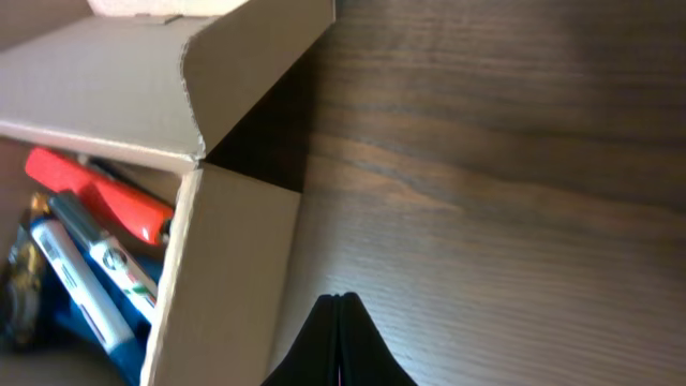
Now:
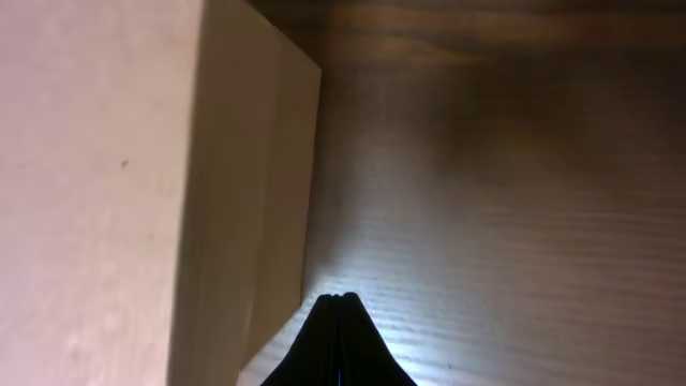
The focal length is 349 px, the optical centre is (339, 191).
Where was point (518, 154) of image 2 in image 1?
[471, 298]
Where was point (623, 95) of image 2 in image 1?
[566, 263]
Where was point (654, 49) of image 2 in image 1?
[593, 228]
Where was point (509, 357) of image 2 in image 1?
out of view
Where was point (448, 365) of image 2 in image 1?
out of view
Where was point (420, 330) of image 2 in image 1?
out of view
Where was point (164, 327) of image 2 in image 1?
out of view
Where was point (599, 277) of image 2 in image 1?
out of view
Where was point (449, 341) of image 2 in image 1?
out of view
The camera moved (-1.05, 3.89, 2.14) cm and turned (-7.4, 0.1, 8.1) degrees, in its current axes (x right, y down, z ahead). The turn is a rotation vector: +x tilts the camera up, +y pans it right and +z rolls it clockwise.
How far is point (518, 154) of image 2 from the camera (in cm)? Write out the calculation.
Match in image 1: (471, 298)
Lens distortion: small
With the camera's turn undone = (471, 298) rotated by (7.4, -0.1, -8.1) degrees = (477, 232)
Disparity in y = 232 − 154 = 78 px
Pixels from centre = 232 − 191 = 41 px
Depth = (focal length × move down − pixels from centre × move ahead) / disparity = (349 × 3.89 − 41 × 2.14) / 78 = (1357.61 − 87.74) / 78 = 1269.87 / 78 = 16.3 cm
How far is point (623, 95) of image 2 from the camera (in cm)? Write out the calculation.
Match in image 1: (566, 263)
Lens distortion: small
With the camera's turn undone = (566, 263) rotated by (7.4, -0.1, -8.1) degrees = (567, 185)
Disparity in y = 185 − 95 = 90 px
Pixels from centre = 185 − 191 = -6 px
Depth = (focal length × move down − pixels from centre × move ahead) / disparity = (349 × 3.89 − (-6) × 2.14) / 90 = (1357.61 − (-12.84)) / 90 = 1370.45 / 90 = 15.2 cm
